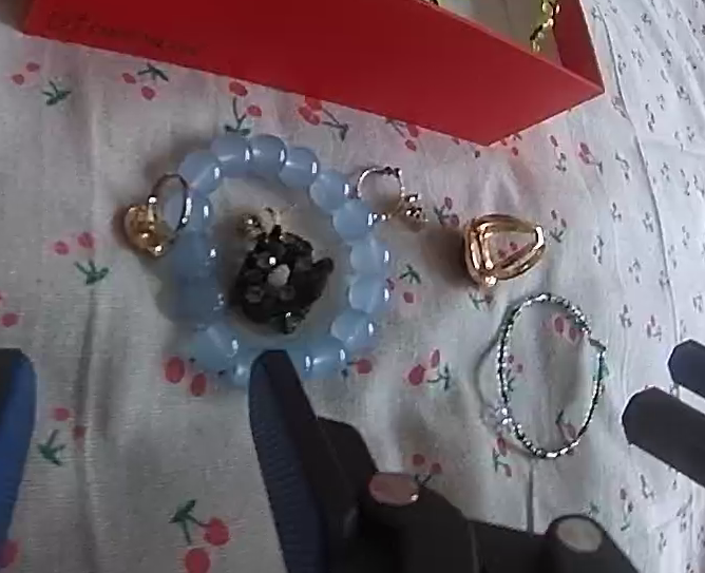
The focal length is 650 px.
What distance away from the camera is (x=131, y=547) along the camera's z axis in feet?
0.415

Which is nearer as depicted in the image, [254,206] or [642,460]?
[254,206]

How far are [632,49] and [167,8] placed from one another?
0.336 meters

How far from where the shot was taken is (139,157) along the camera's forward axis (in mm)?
149

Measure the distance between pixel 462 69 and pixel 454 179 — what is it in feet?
0.161

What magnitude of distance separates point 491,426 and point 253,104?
5.01 inches

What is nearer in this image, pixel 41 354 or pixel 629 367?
pixel 41 354

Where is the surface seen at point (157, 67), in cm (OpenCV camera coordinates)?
(-5.0, -5.8, 15.9)

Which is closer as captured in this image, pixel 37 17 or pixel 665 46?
pixel 37 17

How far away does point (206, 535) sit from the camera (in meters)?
0.139

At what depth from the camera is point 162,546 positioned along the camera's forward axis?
131 millimetres

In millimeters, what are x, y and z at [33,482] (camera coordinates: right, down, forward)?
(-62, 42, 117)

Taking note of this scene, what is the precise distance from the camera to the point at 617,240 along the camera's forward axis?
28.9 centimetres

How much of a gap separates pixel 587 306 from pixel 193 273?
0.575 feet

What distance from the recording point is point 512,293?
9.09 inches

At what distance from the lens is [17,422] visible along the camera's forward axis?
94 mm

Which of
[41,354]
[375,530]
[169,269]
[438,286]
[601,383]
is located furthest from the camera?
[601,383]

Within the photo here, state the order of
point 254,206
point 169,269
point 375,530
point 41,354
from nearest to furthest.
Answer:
point 375,530 < point 41,354 < point 169,269 < point 254,206

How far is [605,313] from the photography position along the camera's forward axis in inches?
10.56

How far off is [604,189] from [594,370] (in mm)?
88

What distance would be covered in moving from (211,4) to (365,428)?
0.117 meters

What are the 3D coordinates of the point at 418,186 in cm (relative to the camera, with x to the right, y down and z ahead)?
(2.2, -3.2, 21.3)

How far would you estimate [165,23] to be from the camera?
0.143m
